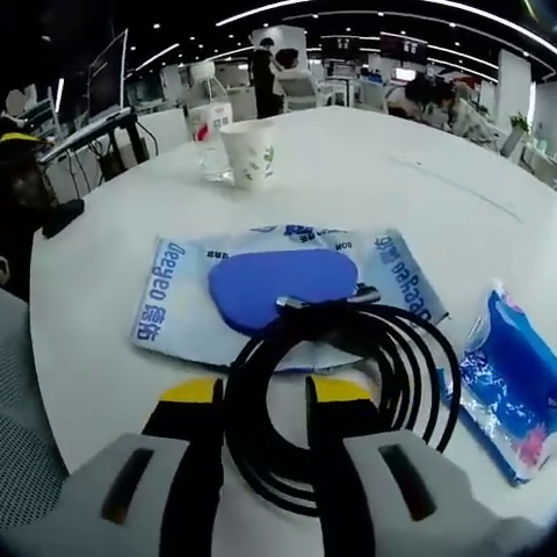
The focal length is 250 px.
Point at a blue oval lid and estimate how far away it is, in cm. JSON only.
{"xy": [276, 284], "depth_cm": 17.2}
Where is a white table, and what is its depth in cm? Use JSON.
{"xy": [375, 186], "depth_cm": 28.9}
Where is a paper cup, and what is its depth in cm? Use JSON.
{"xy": [250, 153], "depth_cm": 26.6}
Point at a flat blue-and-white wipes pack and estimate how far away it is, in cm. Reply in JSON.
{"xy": [172, 308], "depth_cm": 16.6}
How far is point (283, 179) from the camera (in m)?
0.320
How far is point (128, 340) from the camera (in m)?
0.161
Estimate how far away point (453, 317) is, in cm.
14.3
